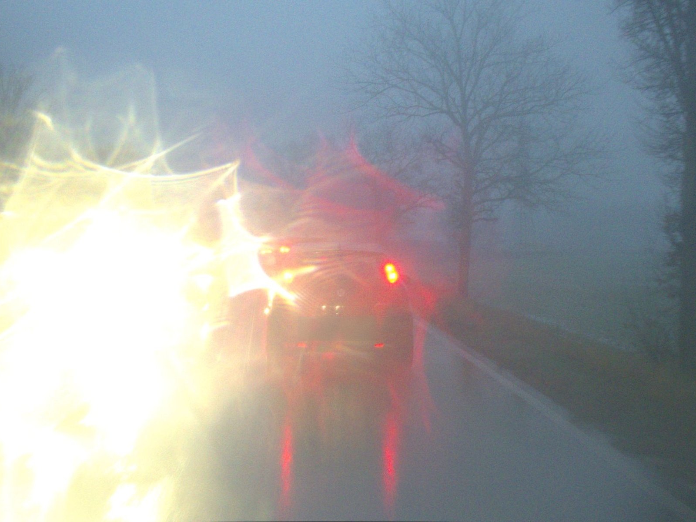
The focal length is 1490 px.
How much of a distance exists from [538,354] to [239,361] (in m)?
4.44

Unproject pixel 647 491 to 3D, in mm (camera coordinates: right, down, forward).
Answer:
(1856, 1421, 9272)

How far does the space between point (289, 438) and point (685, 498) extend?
7.62 meters

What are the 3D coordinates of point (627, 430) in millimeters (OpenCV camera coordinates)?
(2312, 1396, 12403)

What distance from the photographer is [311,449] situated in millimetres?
15964

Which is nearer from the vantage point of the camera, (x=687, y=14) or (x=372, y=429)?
(x=372, y=429)

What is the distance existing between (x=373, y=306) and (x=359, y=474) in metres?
1.77

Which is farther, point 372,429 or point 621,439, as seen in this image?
point 372,429

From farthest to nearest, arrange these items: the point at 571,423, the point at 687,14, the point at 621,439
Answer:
the point at 687,14
the point at 571,423
the point at 621,439

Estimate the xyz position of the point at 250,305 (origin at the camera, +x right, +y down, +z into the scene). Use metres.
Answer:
(-1.04, 0.47, 15.79)

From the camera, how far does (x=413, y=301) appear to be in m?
15.9

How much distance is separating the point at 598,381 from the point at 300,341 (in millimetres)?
3140

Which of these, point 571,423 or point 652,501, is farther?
point 571,423

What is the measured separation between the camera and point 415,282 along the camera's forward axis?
15975mm

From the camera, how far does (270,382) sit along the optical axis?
15.8 meters

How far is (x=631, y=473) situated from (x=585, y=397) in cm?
478

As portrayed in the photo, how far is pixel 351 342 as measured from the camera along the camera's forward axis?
52.0 feet

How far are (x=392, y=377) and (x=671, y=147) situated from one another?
39.4 ft

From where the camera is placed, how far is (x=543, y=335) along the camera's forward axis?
73.4 ft

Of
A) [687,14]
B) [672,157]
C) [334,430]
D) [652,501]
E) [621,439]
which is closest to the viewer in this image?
[652,501]

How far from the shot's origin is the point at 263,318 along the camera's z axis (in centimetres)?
1578

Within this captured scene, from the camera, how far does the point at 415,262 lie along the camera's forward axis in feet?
52.6

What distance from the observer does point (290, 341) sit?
623 inches
